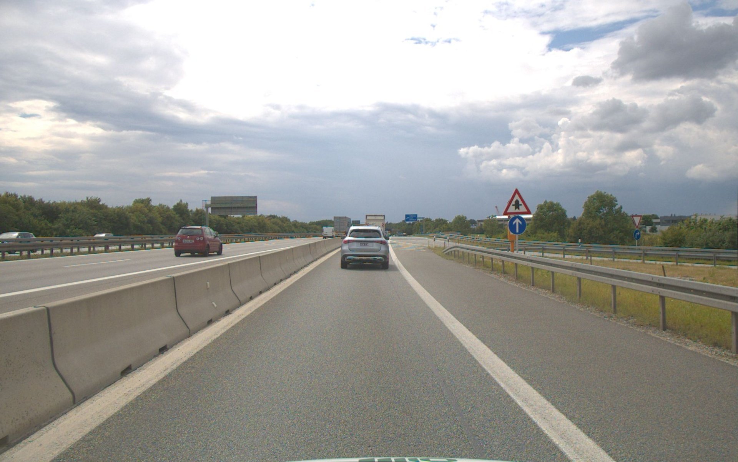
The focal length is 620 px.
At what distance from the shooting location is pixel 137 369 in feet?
22.0

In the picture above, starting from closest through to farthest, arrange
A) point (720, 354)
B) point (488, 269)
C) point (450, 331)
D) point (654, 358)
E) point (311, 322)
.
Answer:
point (654, 358) < point (720, 354) < point (450, 331) < point (311, 322) < point (488, 269)

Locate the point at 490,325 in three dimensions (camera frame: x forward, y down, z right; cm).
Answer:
(992, 149, 185)

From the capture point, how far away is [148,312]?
7.67m

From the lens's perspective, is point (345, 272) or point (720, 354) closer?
point (720, 354)

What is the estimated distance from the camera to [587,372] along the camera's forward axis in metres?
6.79

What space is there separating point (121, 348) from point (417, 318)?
5.27 meters

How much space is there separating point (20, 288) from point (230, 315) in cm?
770

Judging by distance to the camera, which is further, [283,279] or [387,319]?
[283,279]

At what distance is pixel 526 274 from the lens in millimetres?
21179

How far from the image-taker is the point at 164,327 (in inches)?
314

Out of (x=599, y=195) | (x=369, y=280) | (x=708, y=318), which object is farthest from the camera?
(x=599, y=195)

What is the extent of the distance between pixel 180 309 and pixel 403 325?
343cm

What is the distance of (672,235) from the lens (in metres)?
45.5

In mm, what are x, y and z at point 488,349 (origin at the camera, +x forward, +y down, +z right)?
(7970, 1497, 1456)

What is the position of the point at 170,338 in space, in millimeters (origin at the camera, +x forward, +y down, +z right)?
(7912, 1357, -2610)

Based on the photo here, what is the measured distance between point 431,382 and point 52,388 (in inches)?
134

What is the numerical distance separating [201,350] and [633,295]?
9.89 m

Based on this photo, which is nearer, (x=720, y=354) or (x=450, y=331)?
(x=720, y=354)

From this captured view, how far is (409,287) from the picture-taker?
54.7ft

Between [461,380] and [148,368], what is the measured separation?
11.1 ft

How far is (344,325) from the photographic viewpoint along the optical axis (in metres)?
9.89

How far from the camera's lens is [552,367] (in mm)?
6908
